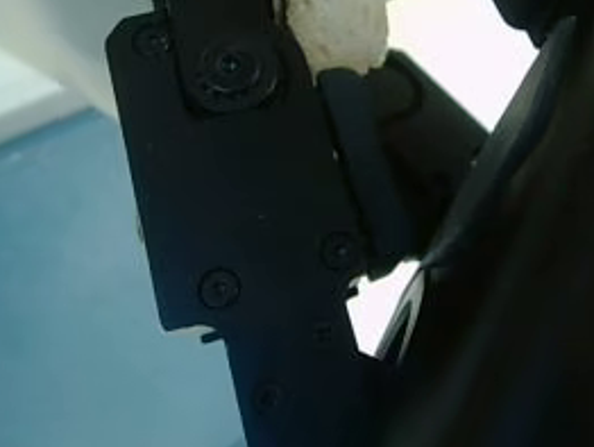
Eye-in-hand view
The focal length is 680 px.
What depth would a depth sensor at the camera report for the point at (x=132, y=427)? About 39.7 cm
What depth would a depth sensor at the camera report for the point at (x=37, y=336)? About 35.0 cm
What depth would a depth sensor at the camera report for the point at (x=499, y=46)? About 44.9 cm
What depth would a depth sensor at the camera report for the point at (x=71, y=123)? About 32.0 cm
What depth would a depth sensor at the camera report for the point at (x=23, y=350)? About 34.9 cm
What depth would a depth sensor at the camera report for the point at (x=5, y=184)? About 31.6 cm
What's the length of the vector from the point at (x=37, y=336) to the point at (x=132, y=427)? About 8.1 cm
From this vantage point, how far off is the point at (x=109, y=289)? About 36.0 cm
